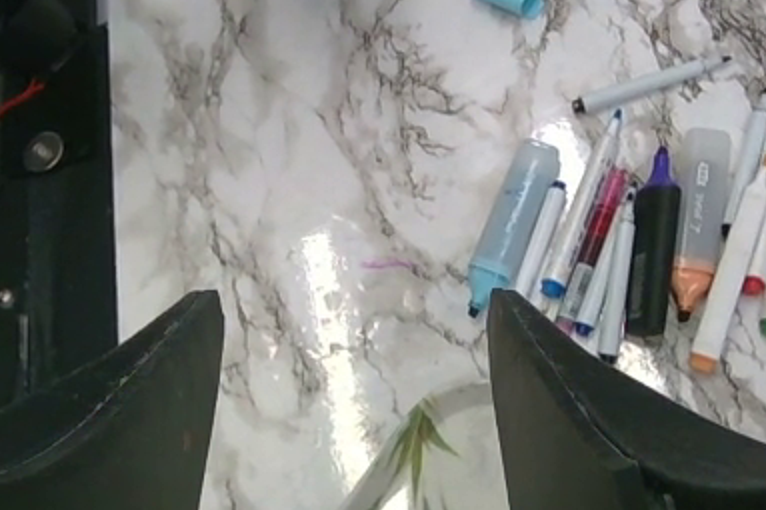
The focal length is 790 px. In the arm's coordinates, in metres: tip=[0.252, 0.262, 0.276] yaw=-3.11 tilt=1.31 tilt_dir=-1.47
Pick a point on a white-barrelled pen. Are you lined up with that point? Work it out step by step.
White-barrelled pen: pixel (565, 253)
Where the gripper would land if it went straight down: (499, 468)
Gap right in the picture ≈ 0.041 m
Gap up in the picture ≈ 0.103 m
Picture right, in the arm's axes = (cos(yaw), sin(yaw)) = (cos(-3.11), sin(-3.11)) = (-1.000, -0.032)
Picture up, in the arm's axes = (-sin(yaw), cos(yaw)) = (0.032, -1.000)
Move = gap right × picture right + gap up × picture up = 0.041 × (-1.000, -0.032) + 0.103 × (0.032, -1.000) = (-0.038, -0.104) m
New position = tip + move = (0.252, 0.262) + (-0.038, -0.104) = (0.214, 0.158) m
Distance to move = √((-0.038)² + (-0.104)²) = 0.111 m
Lined up (within 0.02 m)? 0.111 ≥ 0.02, so no
